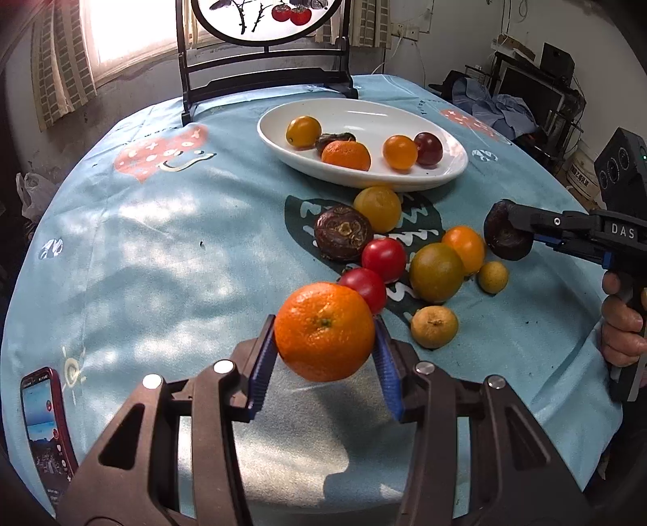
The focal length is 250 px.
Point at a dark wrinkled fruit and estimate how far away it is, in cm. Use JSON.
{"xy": [342, 232], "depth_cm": 17.3}
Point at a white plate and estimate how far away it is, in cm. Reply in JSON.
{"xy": [371, 123], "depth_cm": 34.1}
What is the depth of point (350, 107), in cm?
34.6
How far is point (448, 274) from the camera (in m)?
0.142
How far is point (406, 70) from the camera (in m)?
1.010
